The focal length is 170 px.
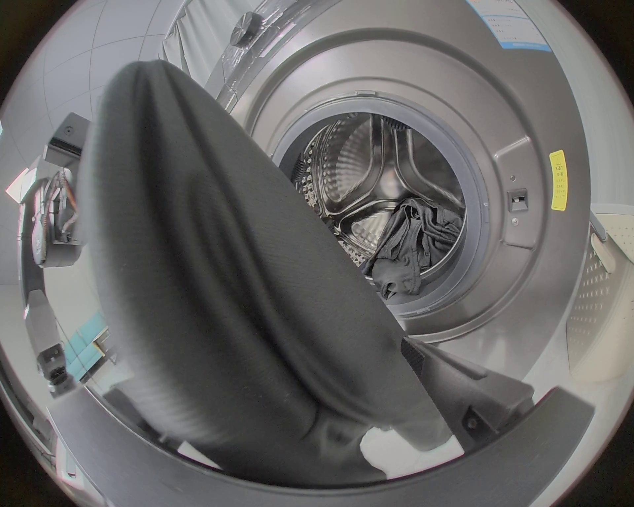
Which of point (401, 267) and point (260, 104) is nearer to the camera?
point (260, 104)

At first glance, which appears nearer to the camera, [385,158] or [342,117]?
[342,117]

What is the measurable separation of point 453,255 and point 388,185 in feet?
0.88

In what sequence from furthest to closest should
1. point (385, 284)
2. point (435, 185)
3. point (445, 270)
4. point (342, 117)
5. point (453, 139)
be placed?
1. point (435, 185)
2. point (385, 284)
3. point (445, 270)
4. point (342, 117)
5. point (453, 139)

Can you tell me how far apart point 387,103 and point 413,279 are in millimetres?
244

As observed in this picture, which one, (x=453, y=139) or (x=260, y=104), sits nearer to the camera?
(x=453, y=139)

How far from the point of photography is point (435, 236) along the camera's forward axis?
0.28 metres

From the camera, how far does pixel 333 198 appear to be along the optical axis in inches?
20.69

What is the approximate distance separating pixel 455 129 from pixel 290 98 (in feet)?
0.62

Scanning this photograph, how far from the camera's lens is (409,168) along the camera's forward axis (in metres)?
0.35

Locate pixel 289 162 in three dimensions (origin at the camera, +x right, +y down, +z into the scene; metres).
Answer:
(-0.043, -0.138, 0.240)

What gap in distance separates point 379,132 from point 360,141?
0.193ft

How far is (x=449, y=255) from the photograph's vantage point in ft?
0.72

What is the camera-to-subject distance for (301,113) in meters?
0.17

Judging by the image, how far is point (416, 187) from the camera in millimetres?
366

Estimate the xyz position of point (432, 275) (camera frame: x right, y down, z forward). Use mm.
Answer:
(187, 36, 245)

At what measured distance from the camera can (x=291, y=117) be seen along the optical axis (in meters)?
0.19

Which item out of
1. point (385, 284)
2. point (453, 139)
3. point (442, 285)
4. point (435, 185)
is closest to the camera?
point (453, 139)

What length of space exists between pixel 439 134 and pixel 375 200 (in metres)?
0.35

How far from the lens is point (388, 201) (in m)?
0.44

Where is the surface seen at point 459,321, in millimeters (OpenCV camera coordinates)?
(204, 97, 191)

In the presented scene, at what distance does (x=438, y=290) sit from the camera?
195 mm

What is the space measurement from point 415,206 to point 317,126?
0.24 m
